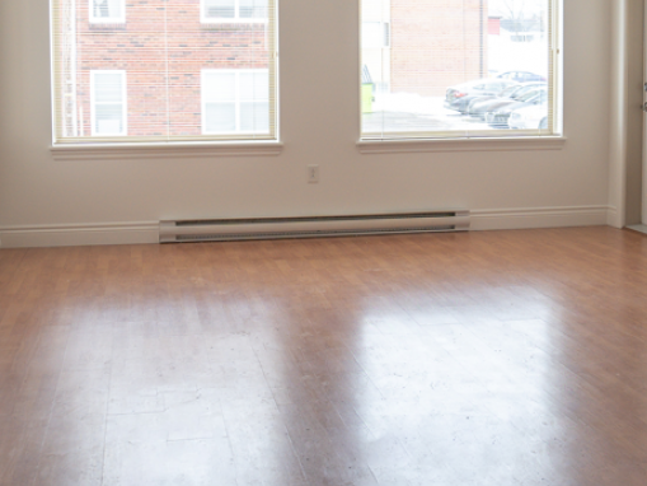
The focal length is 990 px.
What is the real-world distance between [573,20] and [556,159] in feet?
3.31

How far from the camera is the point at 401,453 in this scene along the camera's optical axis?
297 centimetres

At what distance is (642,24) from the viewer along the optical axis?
6.77m

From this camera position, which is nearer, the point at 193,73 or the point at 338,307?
the point at 338,307

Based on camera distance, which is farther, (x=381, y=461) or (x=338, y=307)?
(x=338, y=307)

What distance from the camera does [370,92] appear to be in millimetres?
6849

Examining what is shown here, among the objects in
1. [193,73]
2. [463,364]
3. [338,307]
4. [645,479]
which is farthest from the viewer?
[193,73]

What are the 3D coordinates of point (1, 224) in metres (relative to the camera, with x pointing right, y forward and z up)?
(-2.07, 6.62, 0.13)

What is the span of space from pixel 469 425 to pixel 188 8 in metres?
4.25

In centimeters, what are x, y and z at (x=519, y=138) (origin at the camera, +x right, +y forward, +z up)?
(141, 701, 75)

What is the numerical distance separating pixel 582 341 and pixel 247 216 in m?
3.17

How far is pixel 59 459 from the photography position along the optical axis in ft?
9.86

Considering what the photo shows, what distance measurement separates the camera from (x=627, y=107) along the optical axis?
269 inches

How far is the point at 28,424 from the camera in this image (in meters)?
3.31

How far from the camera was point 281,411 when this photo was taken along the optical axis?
133 inches

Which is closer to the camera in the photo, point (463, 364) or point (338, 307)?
point (463, 364)

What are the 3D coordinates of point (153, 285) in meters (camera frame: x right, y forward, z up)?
(-0.90, 5.41, -0.22)

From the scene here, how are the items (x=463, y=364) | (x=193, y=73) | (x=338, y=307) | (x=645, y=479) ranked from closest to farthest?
(x=645, y=479) < (x=463, y=364) < (x=338, y=307) < (x=193, y=73)

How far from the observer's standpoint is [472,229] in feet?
23.1

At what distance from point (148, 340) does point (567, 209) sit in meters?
3.86

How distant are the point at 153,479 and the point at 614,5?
532 centimetres

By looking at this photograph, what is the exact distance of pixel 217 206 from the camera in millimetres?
6762

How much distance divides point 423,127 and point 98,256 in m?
2.37
